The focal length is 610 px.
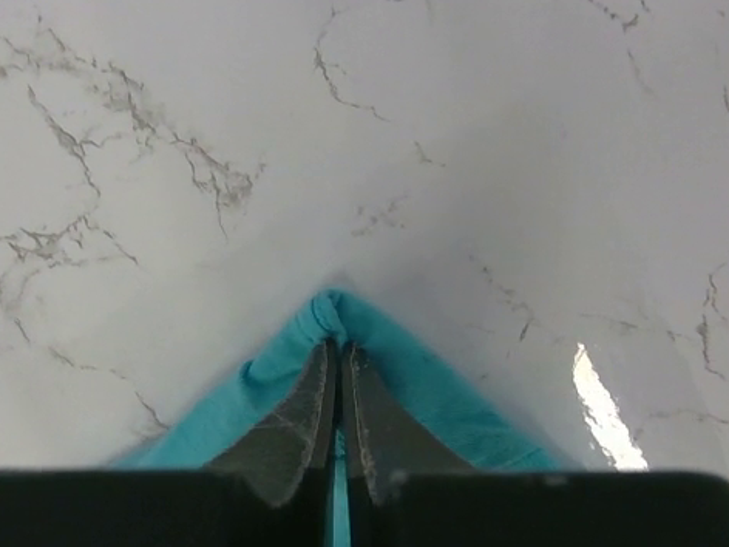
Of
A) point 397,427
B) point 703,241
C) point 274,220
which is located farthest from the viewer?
point 274,220

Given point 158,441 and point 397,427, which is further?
point 158,441

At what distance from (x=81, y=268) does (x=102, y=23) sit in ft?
0.22

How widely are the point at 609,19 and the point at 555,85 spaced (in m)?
0.02

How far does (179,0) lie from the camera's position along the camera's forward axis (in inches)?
6.17

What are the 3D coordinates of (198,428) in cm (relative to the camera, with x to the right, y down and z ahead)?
(-4.6, 4.3, 16.6)

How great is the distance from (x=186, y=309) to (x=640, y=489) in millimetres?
146

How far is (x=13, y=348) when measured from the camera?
180 mm

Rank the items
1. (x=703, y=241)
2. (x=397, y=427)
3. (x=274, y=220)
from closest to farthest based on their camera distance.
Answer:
(x=397, y=427) < (x=703, y=241) < (x=274, y=220)

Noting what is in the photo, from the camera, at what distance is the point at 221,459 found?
0.264ft

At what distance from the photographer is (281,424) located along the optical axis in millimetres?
95

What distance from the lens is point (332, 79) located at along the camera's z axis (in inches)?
5.88

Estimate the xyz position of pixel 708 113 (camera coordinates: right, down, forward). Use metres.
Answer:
(0.074, -0.034, 0.131)

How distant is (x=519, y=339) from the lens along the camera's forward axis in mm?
145

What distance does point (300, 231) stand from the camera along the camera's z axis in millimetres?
155

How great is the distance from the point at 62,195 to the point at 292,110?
7.4 cm

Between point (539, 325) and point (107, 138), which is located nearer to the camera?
point (539, 325)

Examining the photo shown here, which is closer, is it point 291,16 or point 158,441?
point 291,16

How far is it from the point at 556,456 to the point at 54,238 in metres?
0.15

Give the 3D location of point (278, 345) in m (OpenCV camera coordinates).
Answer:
(-0.023, 0.019, 0.158)

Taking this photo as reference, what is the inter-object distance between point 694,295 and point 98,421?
16.1 centimetres

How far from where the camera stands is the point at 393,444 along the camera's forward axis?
8.7cm

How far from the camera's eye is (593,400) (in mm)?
142
